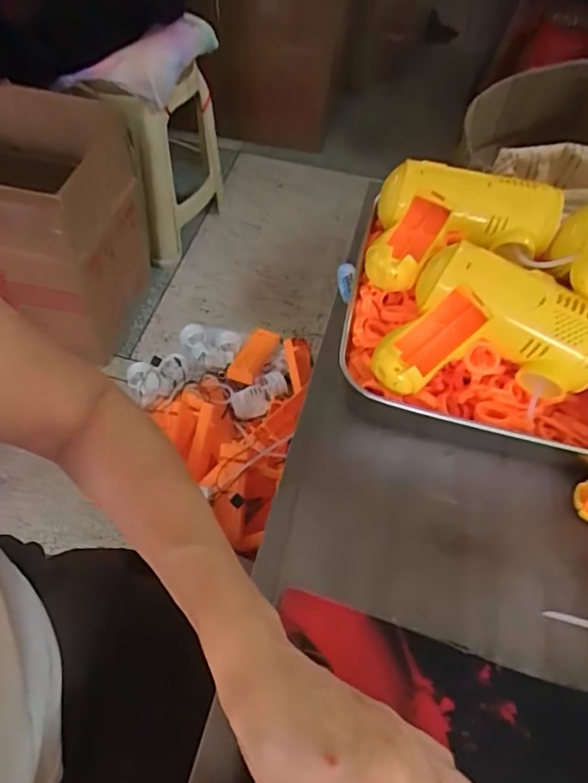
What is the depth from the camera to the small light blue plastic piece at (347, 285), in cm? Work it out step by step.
Edges: (349, 262), (345, 303)
True span parallel to the image plane: about 3.8 cm
Apparent span = sqrt((349 - 345)^2 + (303 - 262)^2) = 41 px
Focal length: about 550 px
Distance = focal length * true span / apparent span = 550 * 3.8 / 41 = 51.0 cm
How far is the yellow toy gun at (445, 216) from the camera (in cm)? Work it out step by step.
Edges: (377, 224), (560, 224)
True span parallel to the image plane: about 13.9 cm
Apparent span = 560 - 377 = 183 px
Distance = focal length * true span / apparent span = 550 * 13.9 / 183 = 41.8 cm
